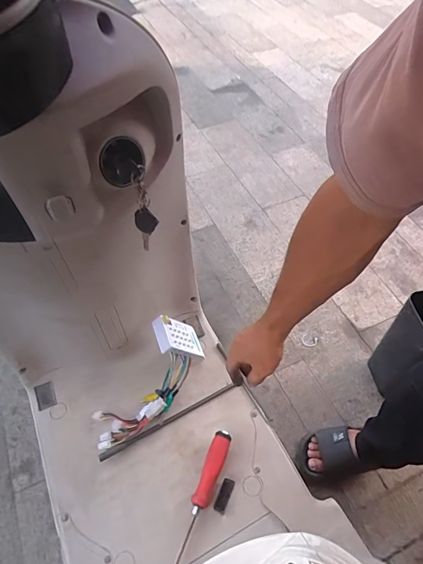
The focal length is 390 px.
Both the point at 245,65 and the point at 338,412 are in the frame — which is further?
the point at 245,65

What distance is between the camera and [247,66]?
2036 millimetres

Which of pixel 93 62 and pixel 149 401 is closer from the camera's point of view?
pixel 93 62

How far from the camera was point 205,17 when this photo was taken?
2292 millimetres

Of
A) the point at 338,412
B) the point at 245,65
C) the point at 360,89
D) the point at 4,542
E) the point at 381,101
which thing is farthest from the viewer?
the point at 245,65

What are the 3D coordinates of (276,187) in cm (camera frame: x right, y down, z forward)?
(25.7, -37.1, 151.2)

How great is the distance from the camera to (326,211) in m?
0.381

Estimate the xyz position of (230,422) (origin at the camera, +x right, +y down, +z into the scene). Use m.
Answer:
(0.033, 0.247, 0.687)

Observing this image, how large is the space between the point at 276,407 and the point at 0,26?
40.67 inches

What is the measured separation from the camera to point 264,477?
631 millimetres

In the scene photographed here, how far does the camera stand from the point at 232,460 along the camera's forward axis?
25.28 inches

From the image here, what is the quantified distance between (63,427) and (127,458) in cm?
12.7

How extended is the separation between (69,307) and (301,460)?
65.9 cm

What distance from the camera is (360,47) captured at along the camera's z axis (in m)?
2.250

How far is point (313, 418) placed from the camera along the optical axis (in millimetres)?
1003

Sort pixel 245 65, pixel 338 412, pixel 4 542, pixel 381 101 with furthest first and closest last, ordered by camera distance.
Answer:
pixel 245 65 → pixel 338 412 → pixel 4 542 → pixel 381 101

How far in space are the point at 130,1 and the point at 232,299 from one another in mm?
2077

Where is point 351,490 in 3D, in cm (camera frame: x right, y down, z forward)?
(33.1, 49.2, 91.6)

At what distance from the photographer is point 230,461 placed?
0.640 metres

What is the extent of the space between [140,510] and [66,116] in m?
0.566

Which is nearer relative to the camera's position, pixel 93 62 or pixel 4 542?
pixel 93 62

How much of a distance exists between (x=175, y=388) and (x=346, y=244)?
0.442 metres

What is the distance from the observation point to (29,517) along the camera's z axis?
0.876 metres
